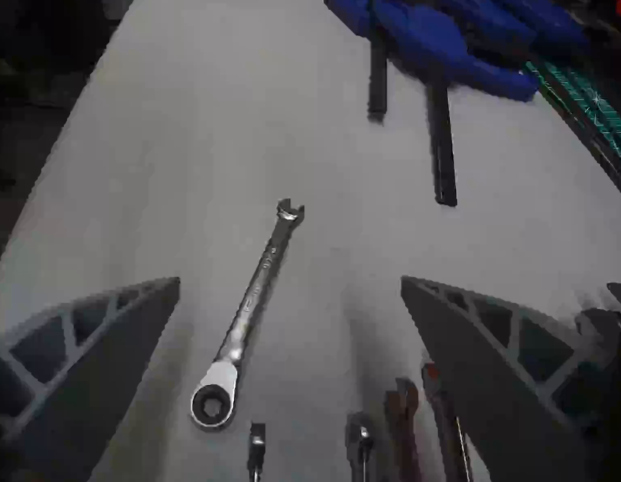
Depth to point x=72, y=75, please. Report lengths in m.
1.687
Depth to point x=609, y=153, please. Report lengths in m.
0.282
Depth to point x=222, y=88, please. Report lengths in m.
0.294
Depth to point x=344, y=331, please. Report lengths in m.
0.186
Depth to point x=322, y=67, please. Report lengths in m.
0.328
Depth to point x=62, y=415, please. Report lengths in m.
0.068
